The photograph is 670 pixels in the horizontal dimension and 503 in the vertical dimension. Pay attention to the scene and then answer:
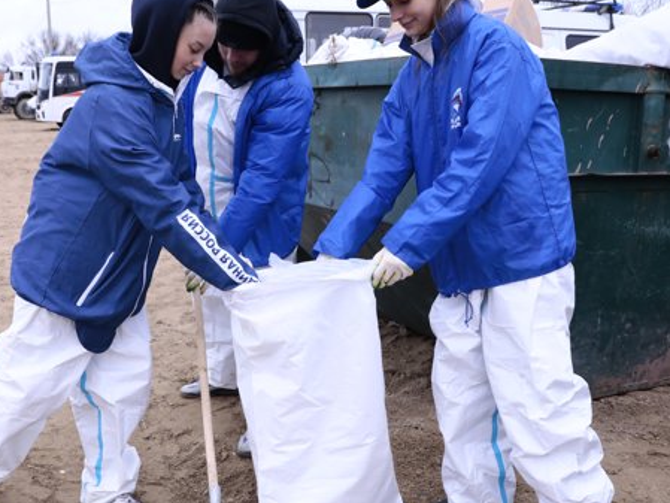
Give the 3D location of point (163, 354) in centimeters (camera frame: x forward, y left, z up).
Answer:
(457, 93, -56)

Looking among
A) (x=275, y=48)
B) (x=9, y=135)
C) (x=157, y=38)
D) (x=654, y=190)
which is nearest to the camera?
(x=157, y=38)

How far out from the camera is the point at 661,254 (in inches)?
149

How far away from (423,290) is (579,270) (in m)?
0.66

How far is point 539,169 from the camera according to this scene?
2398 millimetres

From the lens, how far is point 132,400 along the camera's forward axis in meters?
2.70

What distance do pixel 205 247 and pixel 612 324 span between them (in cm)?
206

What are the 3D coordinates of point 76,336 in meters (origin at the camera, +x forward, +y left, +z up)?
(2.54, 0.79, -0.26)

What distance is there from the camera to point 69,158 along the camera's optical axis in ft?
7.91

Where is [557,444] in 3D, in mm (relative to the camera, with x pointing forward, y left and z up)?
(2378, -600, -524)

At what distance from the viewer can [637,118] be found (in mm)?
3519

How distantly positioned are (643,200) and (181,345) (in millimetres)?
2477

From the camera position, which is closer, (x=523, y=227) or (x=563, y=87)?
(x=523, y=227)

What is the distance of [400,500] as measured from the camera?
272 centimetres

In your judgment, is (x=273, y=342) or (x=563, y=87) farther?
(x=563, y=87)

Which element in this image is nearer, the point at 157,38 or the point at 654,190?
the point at 157,38

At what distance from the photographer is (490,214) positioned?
239cm

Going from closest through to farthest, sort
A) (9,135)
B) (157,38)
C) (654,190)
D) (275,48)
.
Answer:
(157,38)
(275,48)
(654,190)
(9,135)

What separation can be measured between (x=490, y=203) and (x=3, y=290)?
14.1 ft

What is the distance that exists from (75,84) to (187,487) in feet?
66.1

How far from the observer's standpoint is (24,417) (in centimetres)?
253

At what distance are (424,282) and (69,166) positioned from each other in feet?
5.94

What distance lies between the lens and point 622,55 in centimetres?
346
